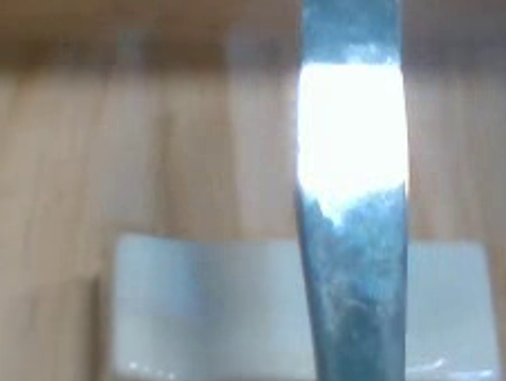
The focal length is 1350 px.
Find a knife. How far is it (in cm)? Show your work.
Position in the image: (352, 162)
Edge pixels: (298, 181), (406, 181)
Size in pixels = 406 - 298 = 108 px
True size ≈ 1.5 cm
Distance from the camera = focal length * true size / size in pixels = 1350 * 1.5 / 108 = 18.8 cm
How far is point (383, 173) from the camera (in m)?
0.188
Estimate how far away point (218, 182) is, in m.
0.289
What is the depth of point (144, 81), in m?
0.300
